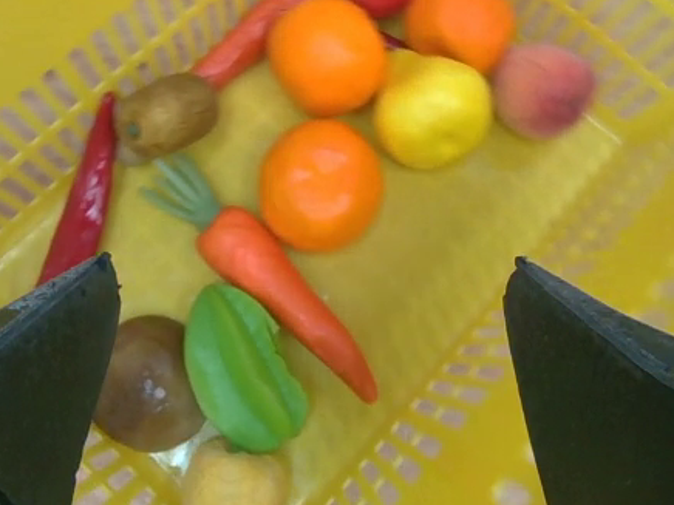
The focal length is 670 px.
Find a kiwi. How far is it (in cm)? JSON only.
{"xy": [166, 116], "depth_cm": 38.1}
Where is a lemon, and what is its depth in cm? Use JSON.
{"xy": [433, 110], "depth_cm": 40.1}
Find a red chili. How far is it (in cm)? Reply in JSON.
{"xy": [84, 198], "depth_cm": 41.0}
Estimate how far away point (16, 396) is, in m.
0.097
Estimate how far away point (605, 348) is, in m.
0.099
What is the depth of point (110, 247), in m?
0.427
